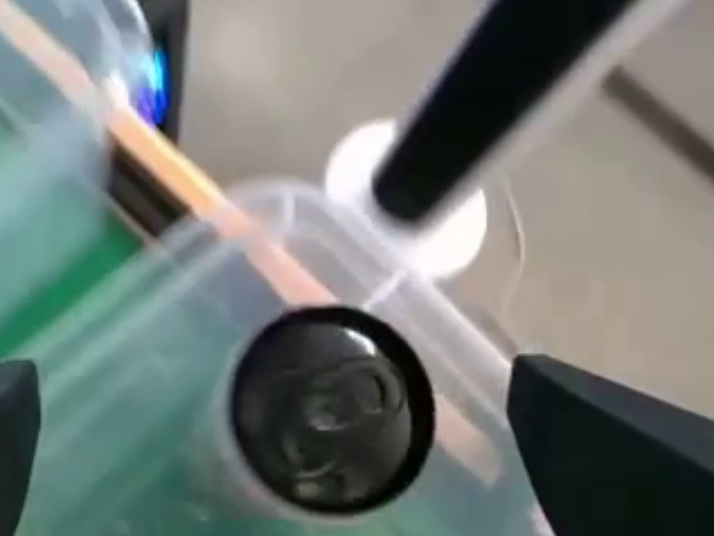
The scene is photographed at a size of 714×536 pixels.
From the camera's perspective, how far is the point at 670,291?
57.47 inches

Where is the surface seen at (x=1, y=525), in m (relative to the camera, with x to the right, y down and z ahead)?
(-0.044, 0.032, 0.084)

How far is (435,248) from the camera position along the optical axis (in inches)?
52.88

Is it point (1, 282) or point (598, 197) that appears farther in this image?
point (598, 197)

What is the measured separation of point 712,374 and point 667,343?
9.3 cm

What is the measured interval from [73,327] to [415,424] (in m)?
0.198

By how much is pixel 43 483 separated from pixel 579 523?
0.271 metres

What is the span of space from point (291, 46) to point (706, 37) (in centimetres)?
89.2

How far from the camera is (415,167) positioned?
1176 millimetres

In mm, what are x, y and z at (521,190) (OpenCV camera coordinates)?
(299, -146, 1454)

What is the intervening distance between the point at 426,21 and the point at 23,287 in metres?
1.326

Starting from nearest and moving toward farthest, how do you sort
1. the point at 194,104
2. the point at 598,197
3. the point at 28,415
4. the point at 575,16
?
the point at 28,415, the point at 575,16, the point at 194,104, the point at 598,197

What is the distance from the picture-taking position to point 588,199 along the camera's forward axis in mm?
1483

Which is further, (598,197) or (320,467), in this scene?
(598,197)

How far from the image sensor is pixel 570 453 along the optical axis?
98mm

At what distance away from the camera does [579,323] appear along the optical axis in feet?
4.562

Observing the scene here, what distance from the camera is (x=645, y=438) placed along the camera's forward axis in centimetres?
8.5

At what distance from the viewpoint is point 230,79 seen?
53.80 inches

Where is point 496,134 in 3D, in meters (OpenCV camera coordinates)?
(0.174, -0.173, 0.996)

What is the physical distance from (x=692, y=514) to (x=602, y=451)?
0.014 meters

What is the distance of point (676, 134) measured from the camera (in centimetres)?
158.5

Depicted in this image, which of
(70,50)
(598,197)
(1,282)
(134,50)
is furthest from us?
(598,197)

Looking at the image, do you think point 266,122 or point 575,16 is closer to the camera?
point 575,16
